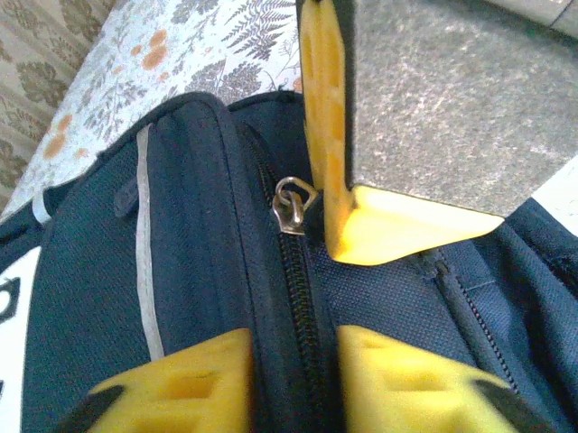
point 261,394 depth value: 3 inches.
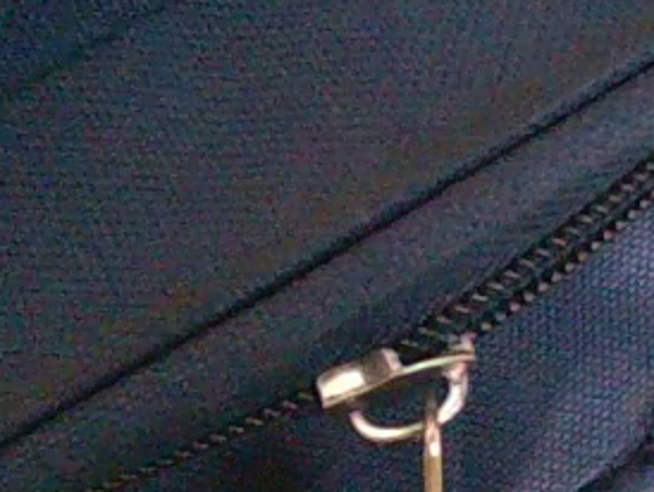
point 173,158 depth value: 4 inches.
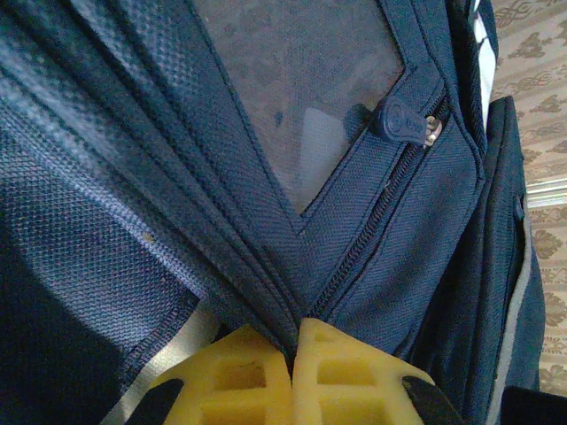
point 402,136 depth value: 5 inches.
